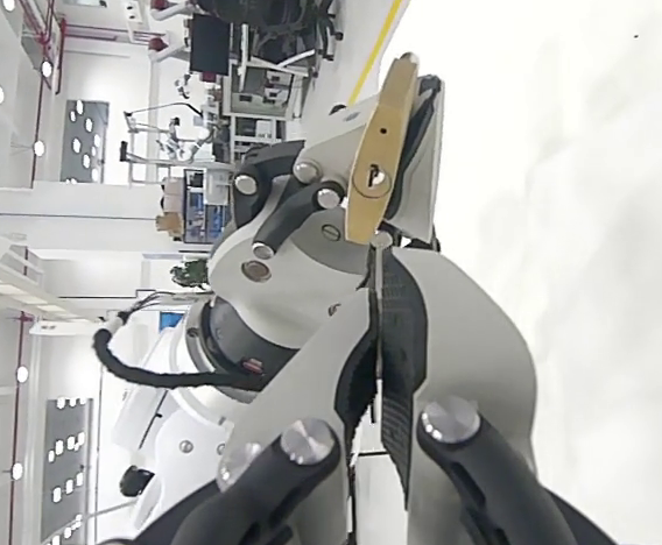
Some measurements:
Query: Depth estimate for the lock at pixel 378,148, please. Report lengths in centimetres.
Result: 18.5 cm, roughly.
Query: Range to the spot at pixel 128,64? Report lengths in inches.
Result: The spot at pixel 128,64 sits about 245.1 in away.
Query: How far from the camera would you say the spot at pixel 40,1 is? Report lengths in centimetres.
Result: It's roughly 579.8 cm from the lens.
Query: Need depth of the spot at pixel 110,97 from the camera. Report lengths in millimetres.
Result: It's roughly 6152 mm from the lens.
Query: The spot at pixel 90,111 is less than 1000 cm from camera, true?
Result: Yes
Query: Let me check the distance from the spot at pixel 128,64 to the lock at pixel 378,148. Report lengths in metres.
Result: Looks like 6.827 m.
